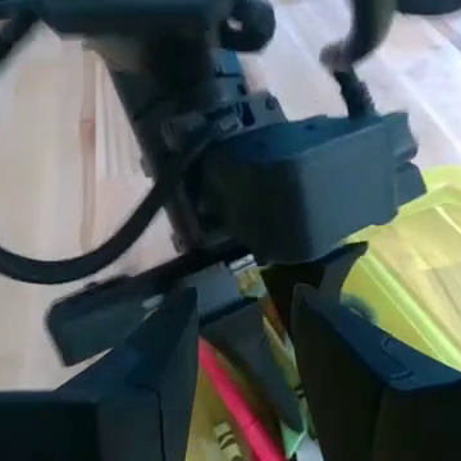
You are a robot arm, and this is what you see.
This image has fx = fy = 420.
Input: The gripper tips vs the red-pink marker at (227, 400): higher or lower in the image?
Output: higher
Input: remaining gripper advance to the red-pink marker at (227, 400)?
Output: 82 mm
